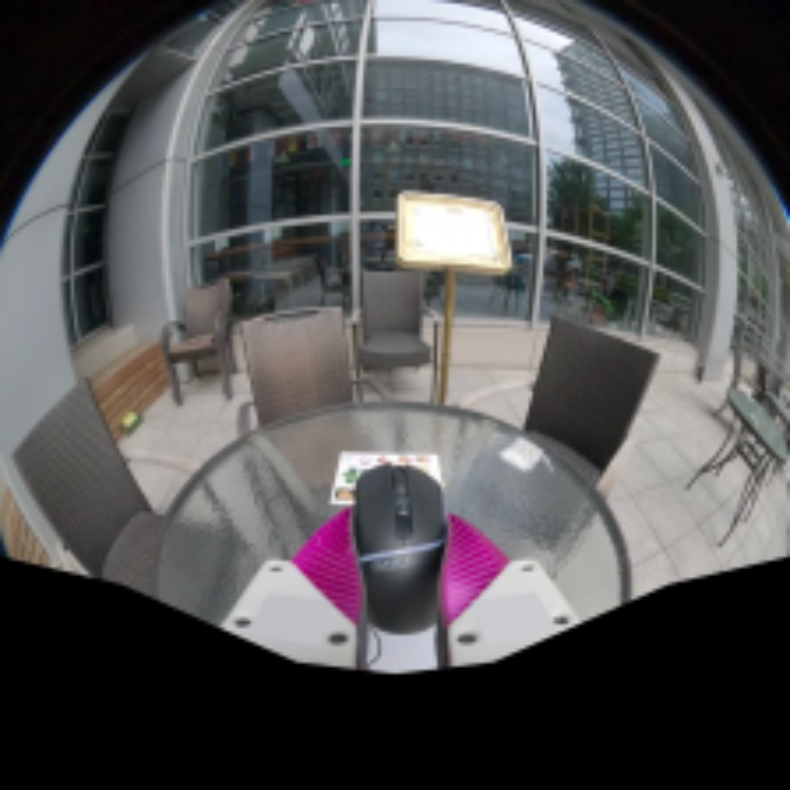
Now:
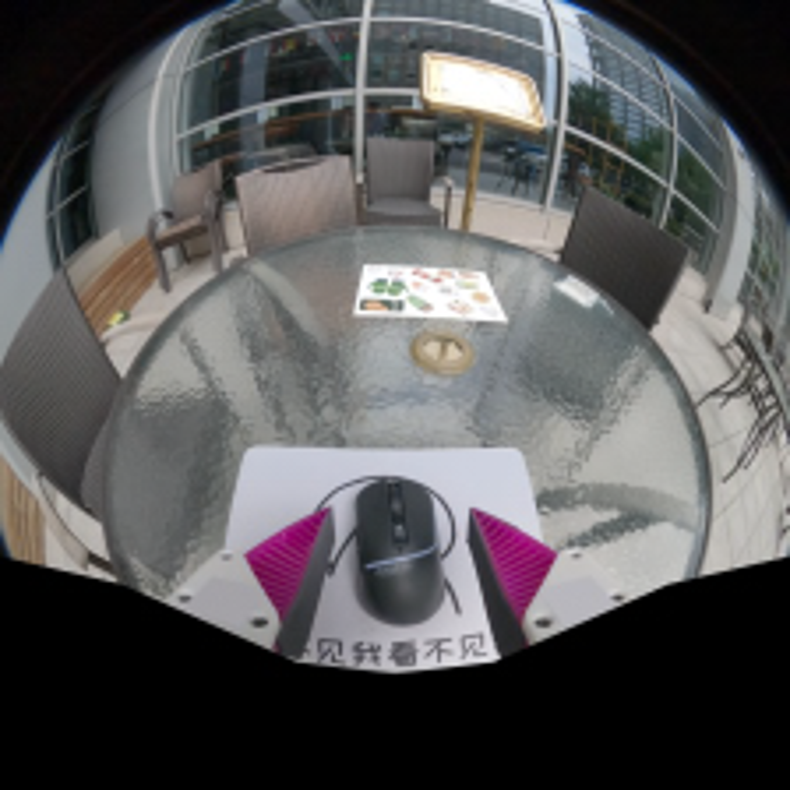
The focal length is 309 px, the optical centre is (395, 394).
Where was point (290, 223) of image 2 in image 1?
[291, 373]
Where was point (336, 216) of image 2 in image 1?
[332, 367]
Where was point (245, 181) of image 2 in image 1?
[249, 330]
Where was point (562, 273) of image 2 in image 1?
[512, 437]
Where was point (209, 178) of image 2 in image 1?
[220, 297]
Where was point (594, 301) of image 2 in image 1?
[536, 461]
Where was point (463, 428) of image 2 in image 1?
hidden
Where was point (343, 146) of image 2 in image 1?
[343, 272]
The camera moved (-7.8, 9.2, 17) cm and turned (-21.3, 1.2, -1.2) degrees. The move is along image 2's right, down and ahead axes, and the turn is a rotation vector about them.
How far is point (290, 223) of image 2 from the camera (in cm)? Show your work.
Match in image 1: (291, 373)
Lens distortion: too large to triangulate
Depth: about 106.6 cm
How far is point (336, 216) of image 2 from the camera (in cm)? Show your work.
Match in image 1: (332, 367)
Lens distortion: too large to triangulate
Depth: about 113.4 cm
